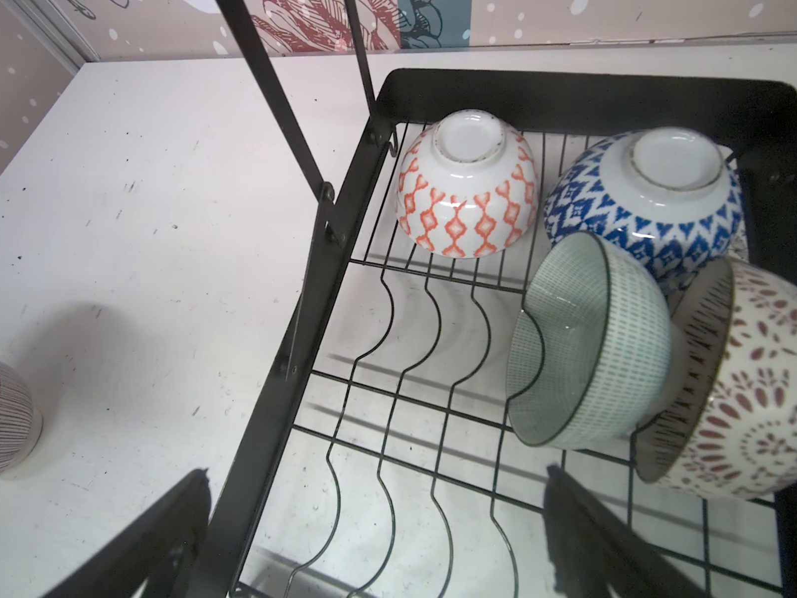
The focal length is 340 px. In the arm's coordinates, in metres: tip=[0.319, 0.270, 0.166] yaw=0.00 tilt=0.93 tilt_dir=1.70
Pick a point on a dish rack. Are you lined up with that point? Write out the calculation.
Dish rack: at (381, 495)
Where the gripper would land if it went straight down: (415, 478)
Gap right in the image ≈ -0.024 m
Gap up in the image ≈ -0.009 m
Image right, in the arm's axes = (cos(yaw), sin(yaw)) = (cos(0.00), sin(0.00)) = (1.000, 0.000)
Image up, in the arm's axes = (-sin(yaw), cos(yaw)) = (0.000, 1.000)
Move = gap right * image right + gap up * image up = -0.024 * (1.000, 0.000) + (-0.009) * (0.000, 1.000) = (-0.024, -0.009) m
Target = tip + move = (0.319, 0.270) + (-0.024, -0.009) = (0.295, 0.261) m
Length of the move = sqrt((-0.024)^2 + (-0.009)^2) = 0.026 m
Lined up (within 0.02 m)? 0.026 >= 0.02, so no
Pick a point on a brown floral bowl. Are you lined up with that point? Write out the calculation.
Brown floral bowl: at (743, 430)
Where the gripper would land if it went straight down: (415, 478)
Gap right in the image ≈ 0.130 m
Gap up in the image ≈ 0.018 m
Image right, in the arm's axes = (cos(yaw), sin(yaw)) = (cos(0.00), sin(0.00)) = (1.000, 0.000)
Image up, in the arm's axes = (-sin(yaw), cos(yaw)) = (0.000, 1.000)
Move = gap right * image right + gap up * image up = 0.130 * (1.000, 0.000) + 0.018 * (0.000, 1.000) = (0.130, 0.018) m
Target = tip + move = (0.319, 0.270) + (0.130, 0.018) = (0.449, 0.288) m
Length of the move = sqrt(0.130^2 + 0.018^2) = 0.131 m
Lined up (within 0.02 m)? 0.131 >= 0.02, so no
